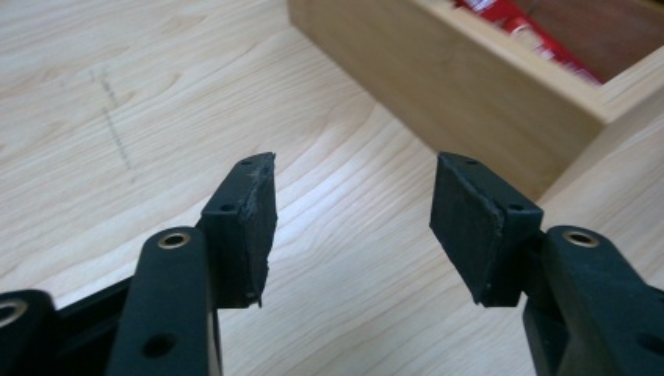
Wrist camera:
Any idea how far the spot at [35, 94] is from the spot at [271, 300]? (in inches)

Estimated: 9.0 inches.

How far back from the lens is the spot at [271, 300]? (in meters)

0.156 meters.

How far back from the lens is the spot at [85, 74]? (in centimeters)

24.8 centimeters.

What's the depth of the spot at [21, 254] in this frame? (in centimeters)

Around 17.0 centimeters.

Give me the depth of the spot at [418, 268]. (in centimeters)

The spot at [418, 268] sits about 16.2 centimeters away.

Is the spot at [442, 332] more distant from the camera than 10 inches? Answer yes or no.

no

